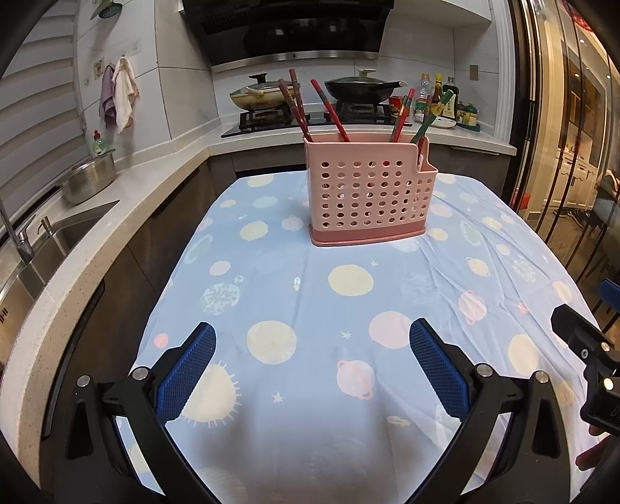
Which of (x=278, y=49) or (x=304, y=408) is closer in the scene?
(x=304, y=408)

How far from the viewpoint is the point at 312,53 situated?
35.86 inches

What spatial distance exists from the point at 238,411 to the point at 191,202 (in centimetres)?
63.2

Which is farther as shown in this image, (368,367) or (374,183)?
(374,183)

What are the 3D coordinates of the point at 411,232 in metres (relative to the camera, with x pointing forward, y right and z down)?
(0.345, 0.156, -0.030)

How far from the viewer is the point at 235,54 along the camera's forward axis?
0.86 m

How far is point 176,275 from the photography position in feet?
0.99

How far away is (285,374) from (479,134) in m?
1.23

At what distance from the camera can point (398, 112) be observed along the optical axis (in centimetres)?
104.5

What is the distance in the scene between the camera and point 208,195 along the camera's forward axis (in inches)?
30.74

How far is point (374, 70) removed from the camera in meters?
0.72

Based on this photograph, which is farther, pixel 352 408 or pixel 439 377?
pixel 352 408

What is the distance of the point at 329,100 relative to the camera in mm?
1123

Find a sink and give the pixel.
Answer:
(57, 240)

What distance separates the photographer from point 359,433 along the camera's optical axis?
0.15 meters

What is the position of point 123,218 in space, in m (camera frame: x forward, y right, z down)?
(0.346, -0.354, -0.063)

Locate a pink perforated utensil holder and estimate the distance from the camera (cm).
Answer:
(369, 193), 29.4 cm

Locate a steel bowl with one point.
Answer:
(88, 182)

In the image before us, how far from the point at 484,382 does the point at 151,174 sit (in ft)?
2.54

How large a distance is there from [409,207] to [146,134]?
3.011ft
